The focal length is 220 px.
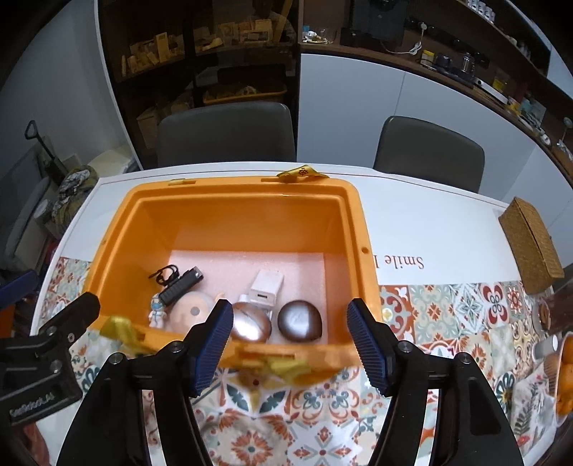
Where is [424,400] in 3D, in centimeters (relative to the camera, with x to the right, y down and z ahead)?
(4.1, 4.7, 4.6)

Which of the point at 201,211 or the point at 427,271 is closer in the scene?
the point at 201,211

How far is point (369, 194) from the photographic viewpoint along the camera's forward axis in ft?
1.45

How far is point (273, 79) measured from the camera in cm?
90.1

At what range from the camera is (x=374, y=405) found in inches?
8.85

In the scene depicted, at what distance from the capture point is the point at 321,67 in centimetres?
56.9

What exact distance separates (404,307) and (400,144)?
382 mm

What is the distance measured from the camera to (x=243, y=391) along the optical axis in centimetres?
23.9

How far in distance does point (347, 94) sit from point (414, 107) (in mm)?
295

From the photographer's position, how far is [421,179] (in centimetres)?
49.5

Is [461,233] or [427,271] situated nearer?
[427,271]

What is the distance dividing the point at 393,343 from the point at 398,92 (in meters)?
0.92

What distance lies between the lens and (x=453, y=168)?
467 millimetres

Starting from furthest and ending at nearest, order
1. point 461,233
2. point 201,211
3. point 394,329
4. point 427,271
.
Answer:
point 461,233, point 427,271, point 394,329, point 201,211

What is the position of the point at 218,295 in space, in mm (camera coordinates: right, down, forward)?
(-101, 69, 300)

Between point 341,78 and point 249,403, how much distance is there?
2.987 feet

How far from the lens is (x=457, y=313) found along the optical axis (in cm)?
29.2

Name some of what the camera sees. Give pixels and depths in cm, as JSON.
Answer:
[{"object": "orange bin", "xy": [358, 229], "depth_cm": 20.3}, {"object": "white charger", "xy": [266, 289], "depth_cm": 26.6}]
